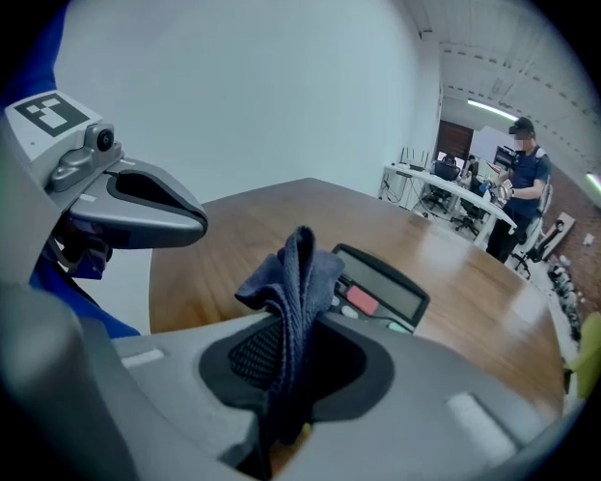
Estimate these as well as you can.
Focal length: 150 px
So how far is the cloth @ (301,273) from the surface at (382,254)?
8.1 inches
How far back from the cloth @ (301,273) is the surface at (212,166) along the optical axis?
11.9 inches
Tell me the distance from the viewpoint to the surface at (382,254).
9.7 inches
